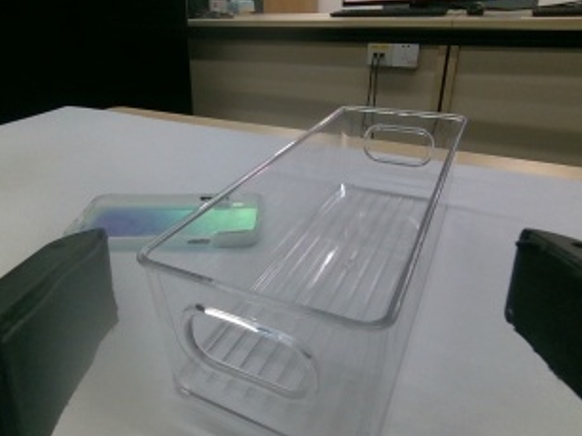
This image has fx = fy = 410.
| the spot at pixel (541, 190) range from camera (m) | 0.37 |
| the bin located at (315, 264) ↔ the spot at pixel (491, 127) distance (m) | 1.37 |
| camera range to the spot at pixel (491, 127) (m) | 1.42 |
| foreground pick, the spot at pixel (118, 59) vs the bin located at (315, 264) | bin located at (315, 264) |
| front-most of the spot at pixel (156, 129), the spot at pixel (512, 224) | spot at pixel (512, 224) |
